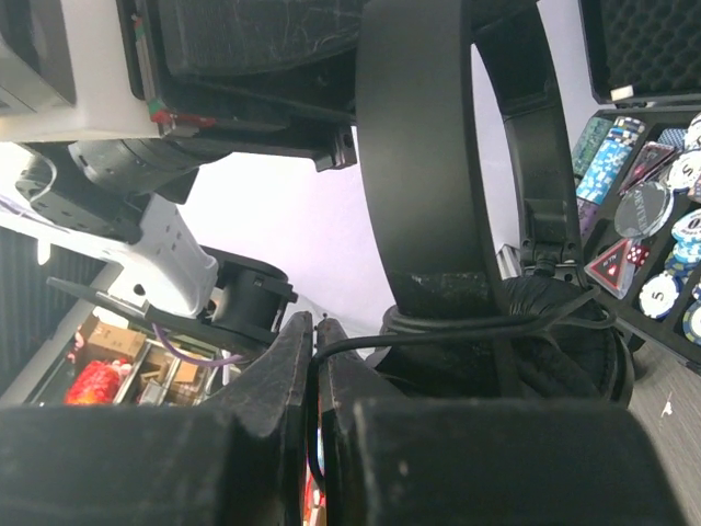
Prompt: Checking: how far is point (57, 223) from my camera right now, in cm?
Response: 27.5 cm.

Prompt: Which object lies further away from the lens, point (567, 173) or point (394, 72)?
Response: Point (567, 173).

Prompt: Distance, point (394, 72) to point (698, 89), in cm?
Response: 51.2 cm.

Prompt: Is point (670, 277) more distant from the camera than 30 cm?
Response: Yes.

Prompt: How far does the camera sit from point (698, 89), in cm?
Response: 47.3 cm.

